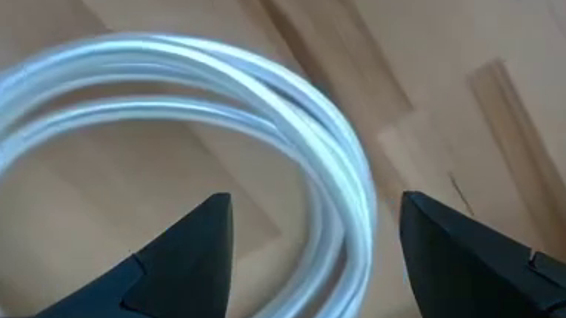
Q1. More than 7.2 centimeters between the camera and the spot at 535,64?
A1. Yep

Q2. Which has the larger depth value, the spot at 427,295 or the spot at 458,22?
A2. The spot at 458,22

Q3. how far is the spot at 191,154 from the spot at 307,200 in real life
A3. 3.9 centimeters

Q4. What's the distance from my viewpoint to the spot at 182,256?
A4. 7.5 centimeters

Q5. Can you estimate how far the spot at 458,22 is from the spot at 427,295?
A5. 7.7 centimeters

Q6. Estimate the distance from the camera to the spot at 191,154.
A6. 14.7 centimeters

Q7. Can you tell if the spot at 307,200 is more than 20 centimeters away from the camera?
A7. Nope

